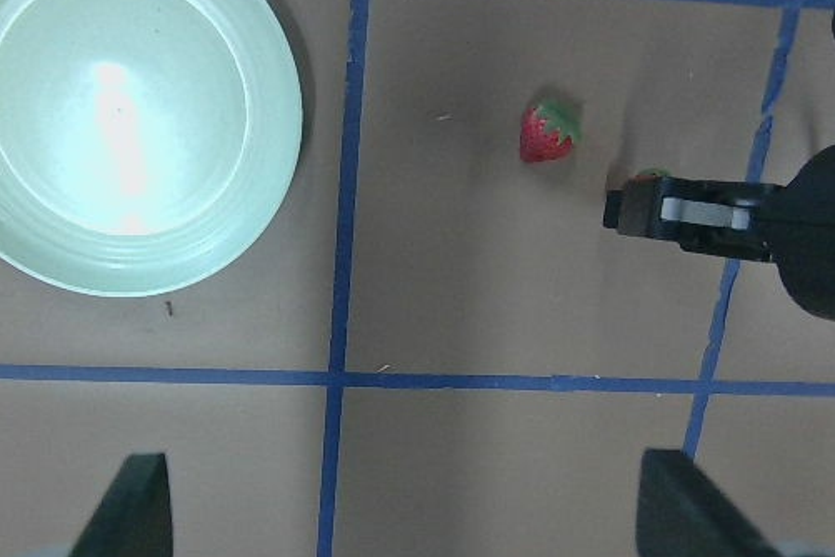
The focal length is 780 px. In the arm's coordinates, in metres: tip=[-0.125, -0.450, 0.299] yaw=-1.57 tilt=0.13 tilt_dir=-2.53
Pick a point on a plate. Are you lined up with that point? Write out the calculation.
Plate: at (105, 82)
Where the gripper would land: (337, 185)
Gap right in the image ≈ -0.121 m
Gap up in the image ≈ 0.060 m
Image right, in the arm's axes = (cos(yaw), sin(yaw)) = (cos(-1.57), sin(-1.57)) = (0.001, -1.000)
Image up, in the arm's axes = (-sin(yaw), cos(yaw)) = (1.000, 0.001)
Move = gap right × image right + gap up × image up = -0.121 × (0.001, -1.000) + 0.060 × (1.000, 0.001) = (0.060, 0.121) m
Goal = tip + move = (-0.125, -0.450) + (0.060, 0.121) = (-0.065, -0.329) m
Distance to move = √(0.060² + 0.121²) = 0.135 m
Lined up (within 0.02 m)? 0.135 ≥ 0.02, so no
